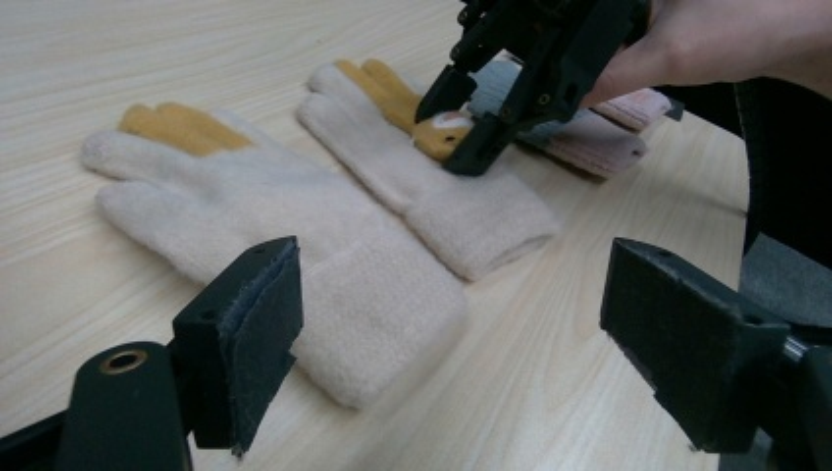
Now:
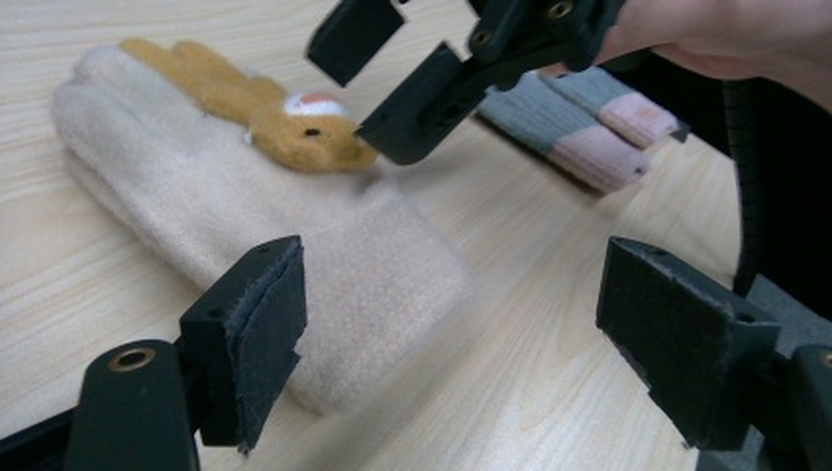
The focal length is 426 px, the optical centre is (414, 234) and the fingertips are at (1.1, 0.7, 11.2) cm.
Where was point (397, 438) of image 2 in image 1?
[430, 428]
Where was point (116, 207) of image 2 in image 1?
[147, 240]
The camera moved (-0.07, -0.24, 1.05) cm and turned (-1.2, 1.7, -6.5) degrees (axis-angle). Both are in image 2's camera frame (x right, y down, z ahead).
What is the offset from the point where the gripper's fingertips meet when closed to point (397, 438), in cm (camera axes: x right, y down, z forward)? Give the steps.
In image 1: (430, 428)
Lens distortion: small
With the camera's turn undone = (430, 428) rotated by (1.2, -1.7, 6.5) degrees = (396, 417)
Disparity in y = 417 − 438 = -21 px
Pixels from centre = 417 − 234 = 183 px
Depth = (focal length × move down − pixels from centre × move ahead) ÷ disparity = (426 × (-0.24) − 183 × 1.05) ÷ (-21) = (-102.24 − 192.15) ÷ (-21) = -294.39 ÷ (-21) = 14.0 cm
Right of the camera = (x − centre x) × depth ÷ focal length = (397 − 414) × 14.0 ÷ 426 = -0.6 cm
Down from the camera = (y − centre y) × depth ÷ focal length = (438 − 234) × 14.0 ÷ 426 = 6.7 cm
From the fingertips = (right, down, depth) − fingertips = (-0.6, 6.7, 14.0) − (1.1, 0.7, 11.2) = (-1.7, 6.0, 2.8) cm
Is that point where the fingertips would close? no
